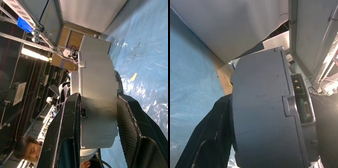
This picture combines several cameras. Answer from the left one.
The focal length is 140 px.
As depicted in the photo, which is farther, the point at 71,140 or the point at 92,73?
the point at 92,73

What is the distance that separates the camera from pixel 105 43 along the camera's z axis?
849 millimetres

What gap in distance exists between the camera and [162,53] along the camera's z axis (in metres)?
0.291

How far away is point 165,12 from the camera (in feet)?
1.074

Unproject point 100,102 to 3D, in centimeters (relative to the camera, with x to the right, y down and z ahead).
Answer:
(1.1, 1.2, 9.3)

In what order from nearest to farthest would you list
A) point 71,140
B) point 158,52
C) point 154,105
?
point 71,140
point 154,105
point 158,52

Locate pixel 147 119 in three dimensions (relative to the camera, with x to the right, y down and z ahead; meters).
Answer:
(0.031, 0.017, 0.067)

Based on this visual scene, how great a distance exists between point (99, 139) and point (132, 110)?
43mm

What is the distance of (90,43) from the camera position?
847 millimetres

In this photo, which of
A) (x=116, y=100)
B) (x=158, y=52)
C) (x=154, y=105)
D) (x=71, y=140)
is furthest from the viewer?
(x=158, y=52)

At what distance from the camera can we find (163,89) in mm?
247

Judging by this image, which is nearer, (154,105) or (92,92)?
(92,92)

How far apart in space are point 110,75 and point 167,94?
0.606ft

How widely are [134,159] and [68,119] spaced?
0.037 meters

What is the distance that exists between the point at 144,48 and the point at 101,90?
1.114 feet

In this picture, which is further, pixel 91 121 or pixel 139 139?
pixel 91 121

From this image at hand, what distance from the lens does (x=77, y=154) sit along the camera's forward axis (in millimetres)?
64

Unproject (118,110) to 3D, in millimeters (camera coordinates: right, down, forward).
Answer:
(22, 18, 91)

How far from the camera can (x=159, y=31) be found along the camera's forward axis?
1.077 feet

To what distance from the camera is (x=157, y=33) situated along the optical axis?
334mm

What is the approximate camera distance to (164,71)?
0.263 m

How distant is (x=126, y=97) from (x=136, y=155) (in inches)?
1.28

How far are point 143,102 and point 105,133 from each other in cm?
22.6
